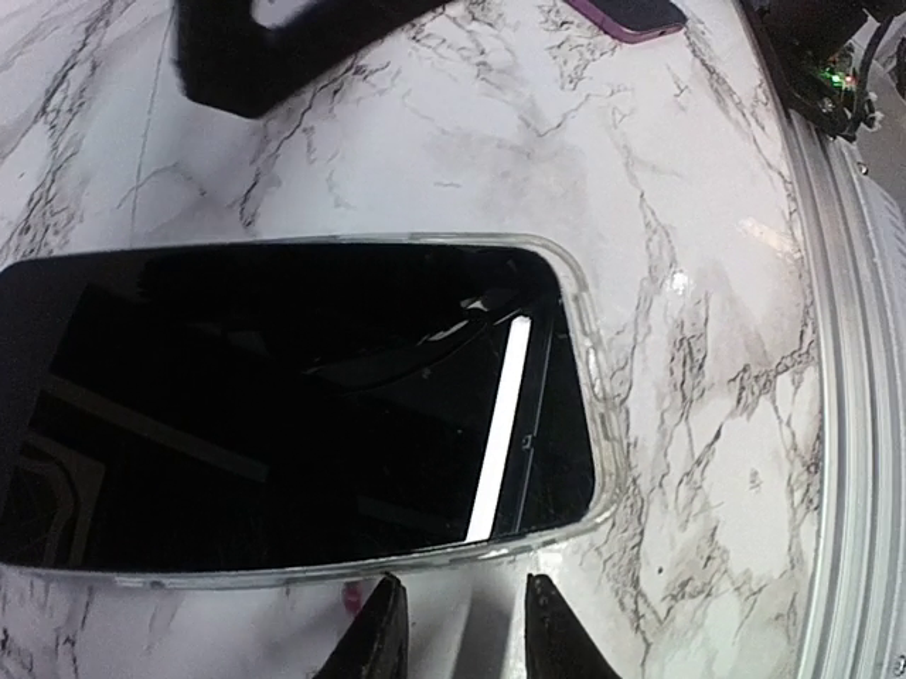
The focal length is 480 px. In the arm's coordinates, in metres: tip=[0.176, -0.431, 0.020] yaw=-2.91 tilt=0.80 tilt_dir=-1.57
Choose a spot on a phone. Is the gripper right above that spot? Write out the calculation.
Phone: at (627, 20)
Going straight down, the gripper lands at: (458, 592)
Gap right in the picture ≈ 0.081 m
Gap up in the picture ≈ 0.225 m
Picture right, in the arm's axes = (cos(yaw), sin(yaw)) = (cos(-2.91), sin(-2.91)) = (-0.973, -0.230)
Picture up, in the arm's axes = (-sin(yaw), cos(yaw)) = (0.230, -0.973)
Move = gap right × picture right + gap up × picture up = 0.081 × (-0.973, -0.230) + 0.225 × (0.230, -0.973) = (-0.027, -0.238) m
New position = tip + move = (0.176, -0.431) + (-0.027, -0.238) = (0.149, -0.669) m
Distance to move = √((-0.027)² + (-0.238)²) = 0.240 m
Lined up (within 0.02 m)? 0.240 ≥ 0.02, so no
